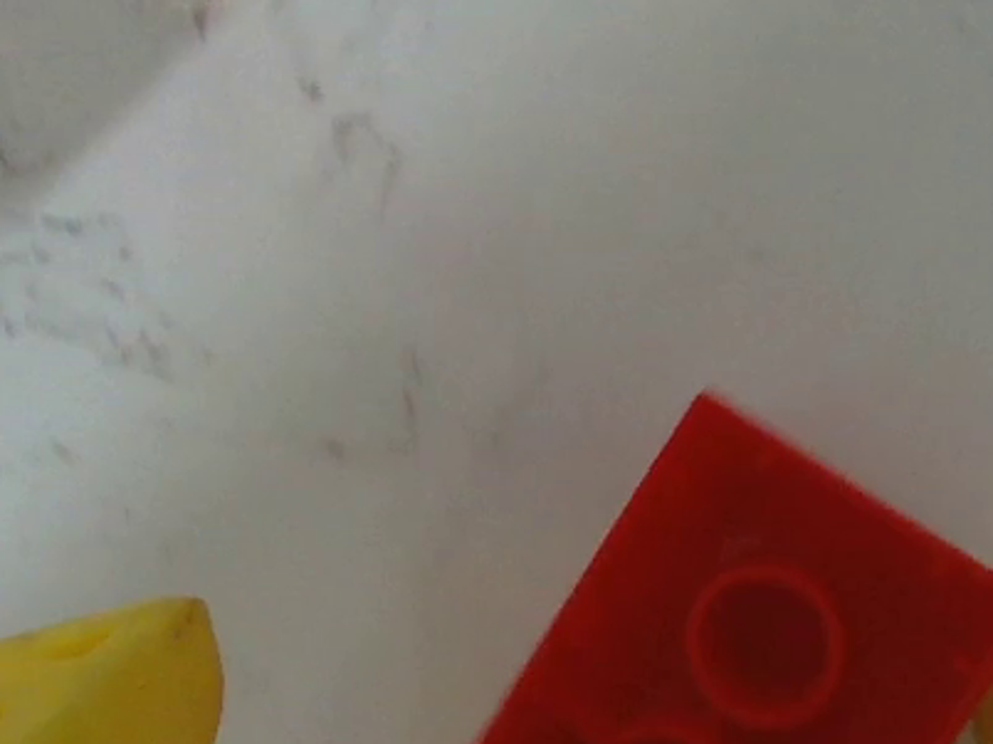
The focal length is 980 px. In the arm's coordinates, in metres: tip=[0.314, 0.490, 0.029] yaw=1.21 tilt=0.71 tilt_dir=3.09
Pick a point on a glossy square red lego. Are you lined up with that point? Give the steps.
Glossy square red lego: at (749, 690)
Spot straight below the gripper: (598, 655)
Gap right in the picture ≈ 0.015 m
Gap up in the picture ≈ -0.001 m
Picture right, in the arm's axes = (cos(yaw), sin(yaw)) = (cos(1.21), sin(1.21)) = (0.353, 0.936)
Picture up, in the arm's axes = (-sin(yaw), cos(yaw)) = (-0.936, 0.353)
Move = gap right × picture right + gap up × picture up = 0.015 × (0.353, 0.936) + (-0.001) × (-0.936, 0.353) = (0.006, 0.014) m
New position = tip + move = (0.314, 0.490) + (0.006, 0.014) = (0.320, 0.504) m
Length of the move = √(0.006² + 0.014²) = 0.015 m
Lined up (within 0.02 m)? 0.015 < 0.02, so yes
